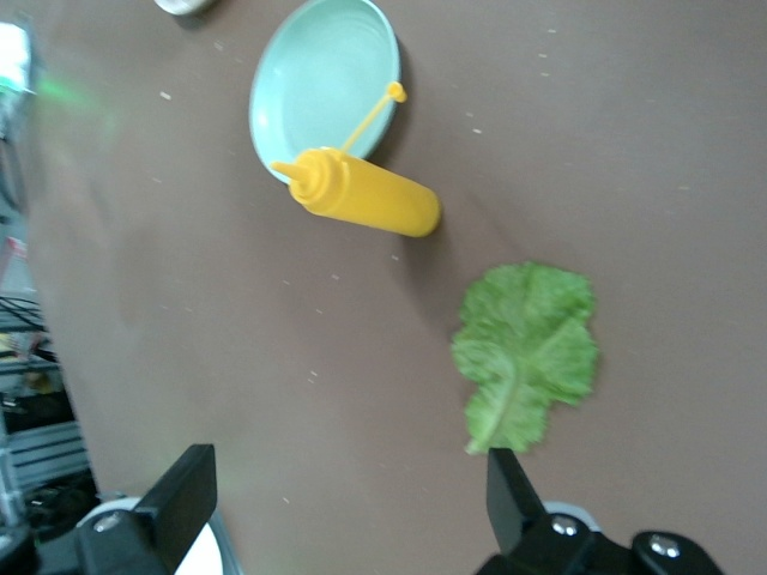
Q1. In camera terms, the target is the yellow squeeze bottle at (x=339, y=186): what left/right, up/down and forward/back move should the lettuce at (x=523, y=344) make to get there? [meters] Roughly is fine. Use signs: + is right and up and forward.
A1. [-0.14, 0.11, -0.06]

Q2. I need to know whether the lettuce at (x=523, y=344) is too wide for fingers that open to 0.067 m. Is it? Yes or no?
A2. yes

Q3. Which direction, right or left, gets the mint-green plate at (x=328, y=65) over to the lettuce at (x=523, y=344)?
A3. right

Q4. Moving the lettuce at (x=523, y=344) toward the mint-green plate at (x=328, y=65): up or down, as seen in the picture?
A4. up

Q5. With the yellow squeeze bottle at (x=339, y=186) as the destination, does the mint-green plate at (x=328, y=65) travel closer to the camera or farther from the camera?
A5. closer

